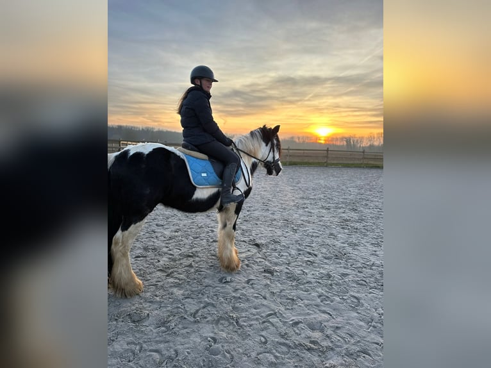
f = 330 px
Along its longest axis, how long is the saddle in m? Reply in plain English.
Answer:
It measures roughly 0.7 m.
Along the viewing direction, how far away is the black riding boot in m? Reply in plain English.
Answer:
Depth: 3.4 m.
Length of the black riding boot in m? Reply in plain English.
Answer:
About 0.4 m, I think.
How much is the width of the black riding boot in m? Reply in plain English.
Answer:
Just about 0.2 m.
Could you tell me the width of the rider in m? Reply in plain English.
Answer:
Best guess: 0.4 m.
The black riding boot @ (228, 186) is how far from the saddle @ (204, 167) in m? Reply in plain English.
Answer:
About 0.3 m.
